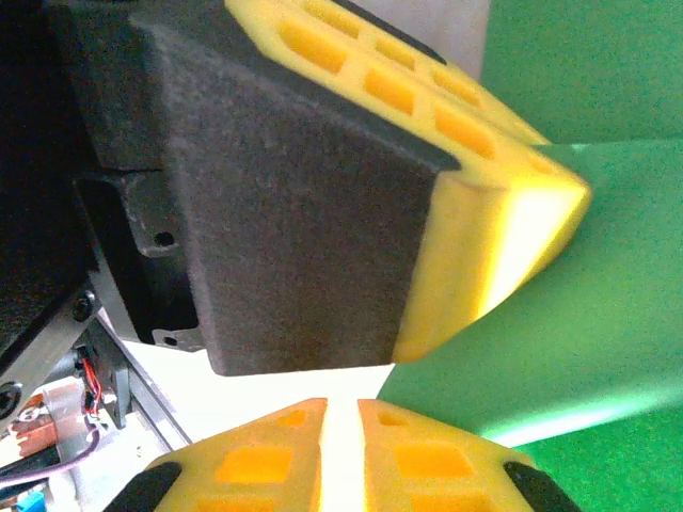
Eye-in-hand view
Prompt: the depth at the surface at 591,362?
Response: 0.074 m

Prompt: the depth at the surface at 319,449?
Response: 0.069 m

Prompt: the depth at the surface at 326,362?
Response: 0.070 m

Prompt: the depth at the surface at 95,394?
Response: 0.357 m

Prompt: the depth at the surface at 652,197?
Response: 0.068 m

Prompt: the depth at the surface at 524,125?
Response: 0.078 m

